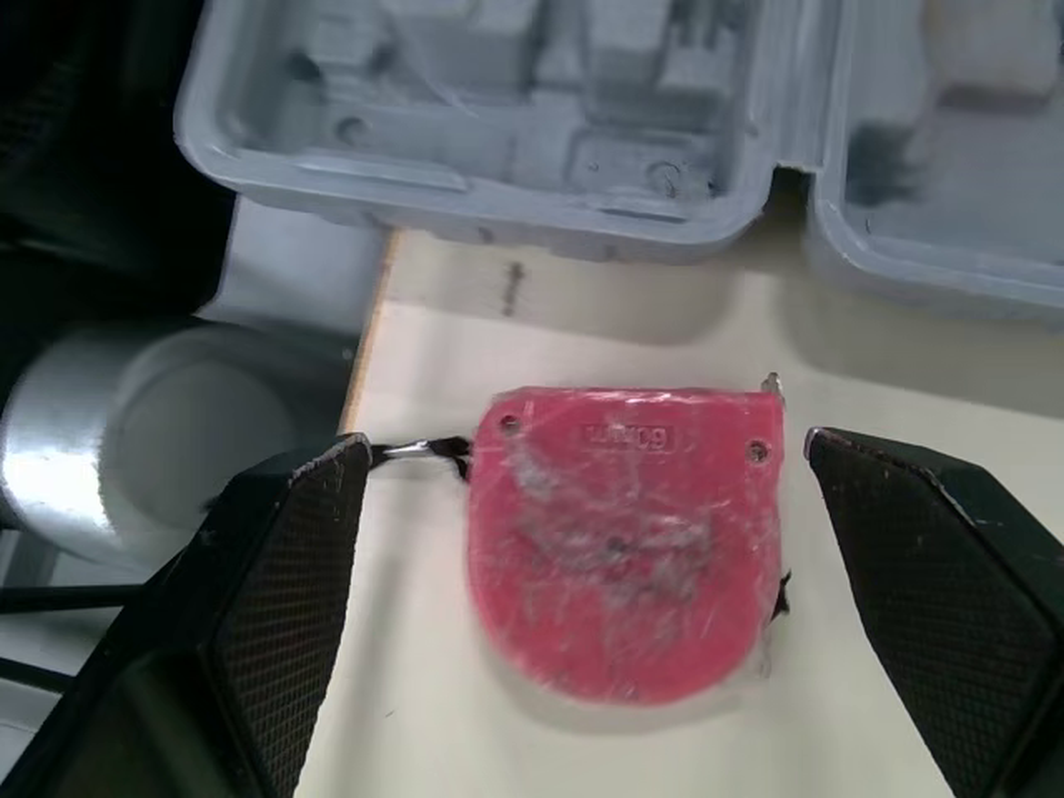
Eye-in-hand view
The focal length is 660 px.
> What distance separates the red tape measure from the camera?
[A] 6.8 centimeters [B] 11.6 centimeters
B
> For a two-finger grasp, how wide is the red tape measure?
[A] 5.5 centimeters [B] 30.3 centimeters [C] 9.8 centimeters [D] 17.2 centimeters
A
